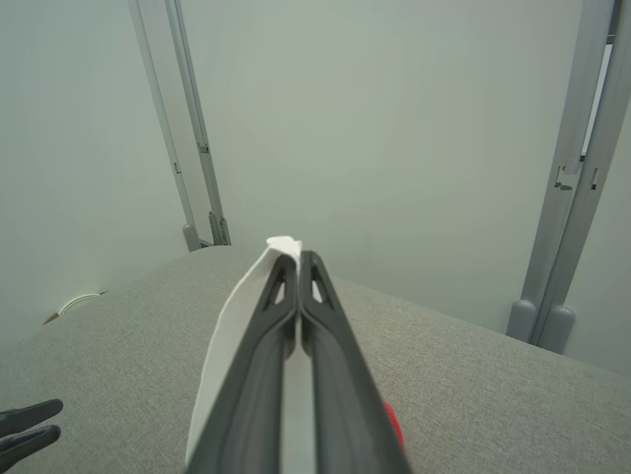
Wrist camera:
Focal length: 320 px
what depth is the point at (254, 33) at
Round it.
about 74 centimeters
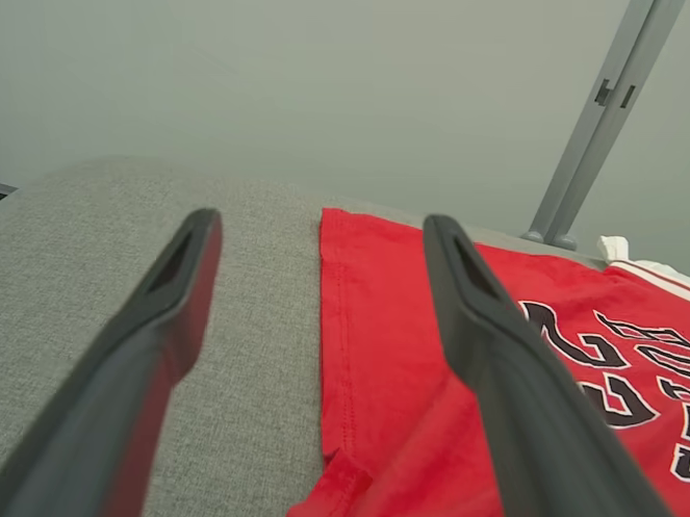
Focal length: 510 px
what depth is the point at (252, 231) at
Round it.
about 39 centimeters
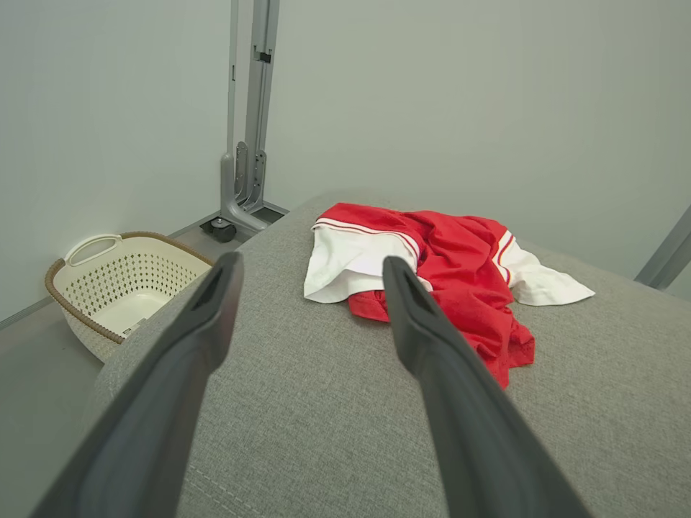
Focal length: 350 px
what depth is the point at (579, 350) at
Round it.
about 33 centimeters
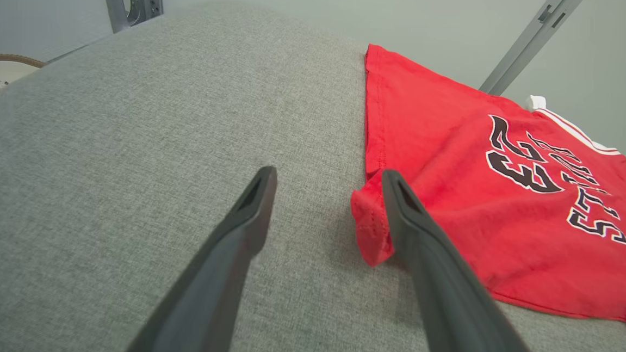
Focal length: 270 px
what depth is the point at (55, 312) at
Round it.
about 11 centimeters
